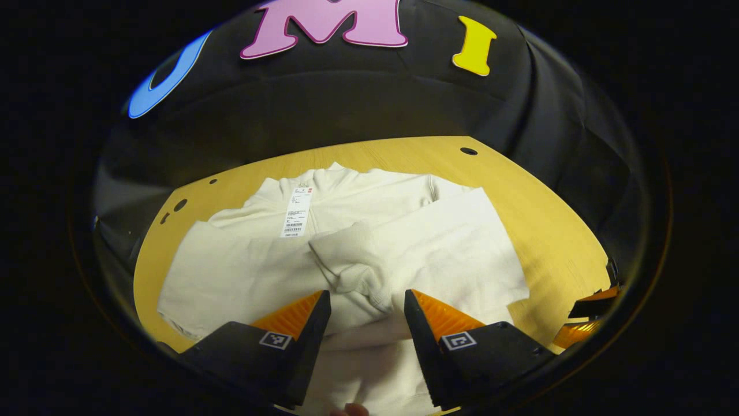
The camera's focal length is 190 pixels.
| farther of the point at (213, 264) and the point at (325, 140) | The point at (325, 140) |
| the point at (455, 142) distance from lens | 48 centimetres |
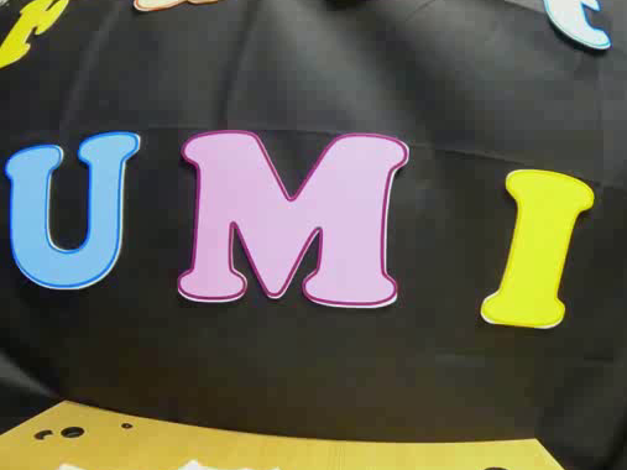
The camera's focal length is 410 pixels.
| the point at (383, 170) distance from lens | 60 centimetres |
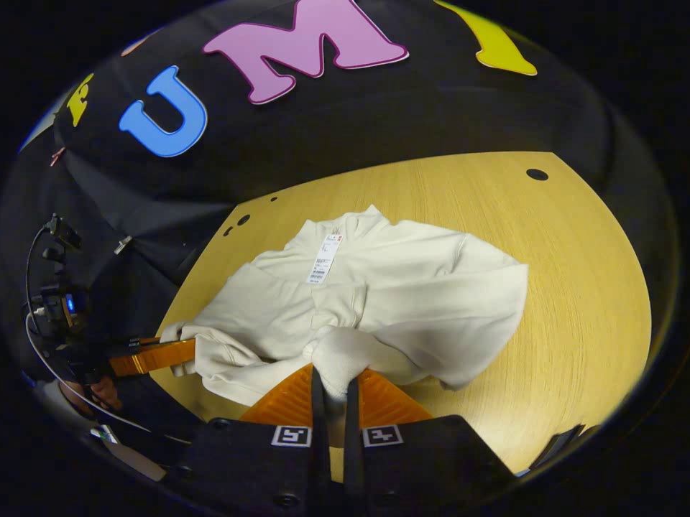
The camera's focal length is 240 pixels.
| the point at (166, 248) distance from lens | 66 centimetres |
